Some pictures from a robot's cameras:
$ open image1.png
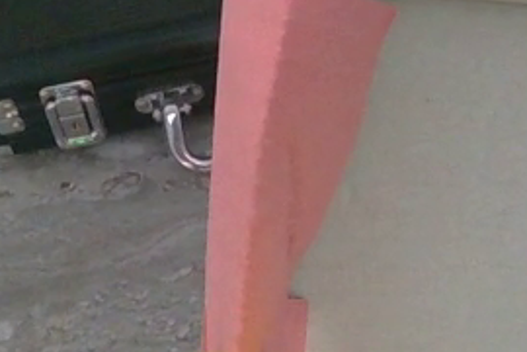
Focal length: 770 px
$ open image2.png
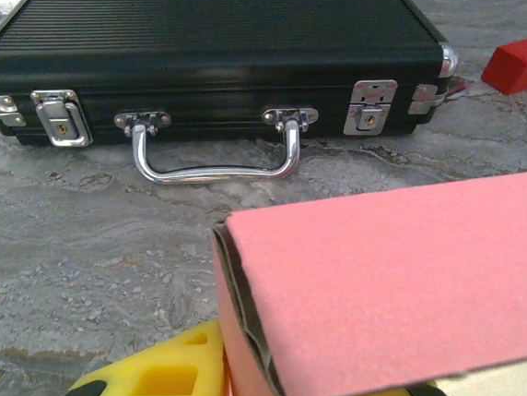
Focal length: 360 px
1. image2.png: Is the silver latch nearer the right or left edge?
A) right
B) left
A)
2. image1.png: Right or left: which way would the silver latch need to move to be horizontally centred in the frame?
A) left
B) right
B)
